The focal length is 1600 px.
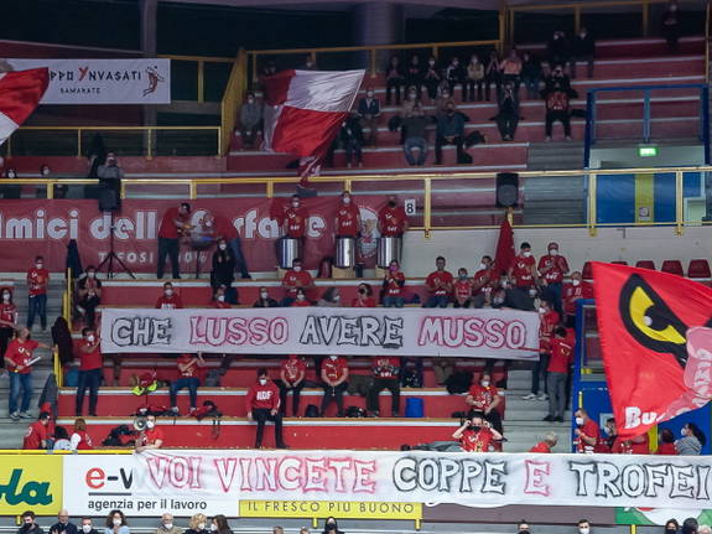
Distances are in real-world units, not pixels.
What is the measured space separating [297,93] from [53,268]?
6160 mm

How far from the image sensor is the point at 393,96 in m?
39.0

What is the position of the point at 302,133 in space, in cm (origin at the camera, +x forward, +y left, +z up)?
(3306, 110, 276)

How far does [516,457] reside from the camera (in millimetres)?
24108

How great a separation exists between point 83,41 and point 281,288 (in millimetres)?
13607

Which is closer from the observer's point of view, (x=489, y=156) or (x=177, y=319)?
(x=177, y=319)

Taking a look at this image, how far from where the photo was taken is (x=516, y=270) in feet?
98.8

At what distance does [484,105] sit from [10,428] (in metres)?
14.6

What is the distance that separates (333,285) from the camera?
31.4 metres

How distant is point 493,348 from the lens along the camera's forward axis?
2931 centimetres

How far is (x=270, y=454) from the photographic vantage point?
24688mm

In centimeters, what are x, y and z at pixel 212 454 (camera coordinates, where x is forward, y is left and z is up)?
(2469, 221, -288)

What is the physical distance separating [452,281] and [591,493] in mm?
7471

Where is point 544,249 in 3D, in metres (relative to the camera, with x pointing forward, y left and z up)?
(31.58, -3.71, 0.34)

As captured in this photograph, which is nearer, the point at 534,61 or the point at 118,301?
the point at 118,301

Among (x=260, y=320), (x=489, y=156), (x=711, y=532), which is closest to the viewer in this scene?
(x=711, y=532)

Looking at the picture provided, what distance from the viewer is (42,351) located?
30.1 metres

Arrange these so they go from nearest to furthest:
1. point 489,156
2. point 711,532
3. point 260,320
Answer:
point 711,532
point 260,320
point 489,156

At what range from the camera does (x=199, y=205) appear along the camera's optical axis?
32564 millimetres

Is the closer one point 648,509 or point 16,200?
point 648,509

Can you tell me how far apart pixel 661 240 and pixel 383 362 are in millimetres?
6265

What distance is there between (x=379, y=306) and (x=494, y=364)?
2418 mm

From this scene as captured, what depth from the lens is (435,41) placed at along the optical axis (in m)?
42.7
